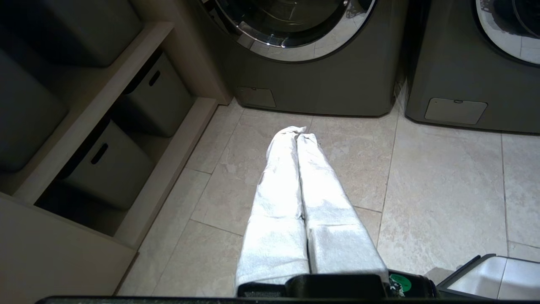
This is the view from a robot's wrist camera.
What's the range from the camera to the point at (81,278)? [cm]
86.0 centimetres
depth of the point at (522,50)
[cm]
71.5 centimetres
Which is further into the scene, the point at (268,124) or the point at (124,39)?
the point at (268,124)
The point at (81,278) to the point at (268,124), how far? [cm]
88.3 centimetres
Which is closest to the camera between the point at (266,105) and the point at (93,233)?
the point at (93,233)
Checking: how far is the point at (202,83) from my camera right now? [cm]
125.9 centimetres
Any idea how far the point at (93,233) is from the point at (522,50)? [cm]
134.4 centimetres
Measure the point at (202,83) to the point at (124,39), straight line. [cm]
35.6 centimetres
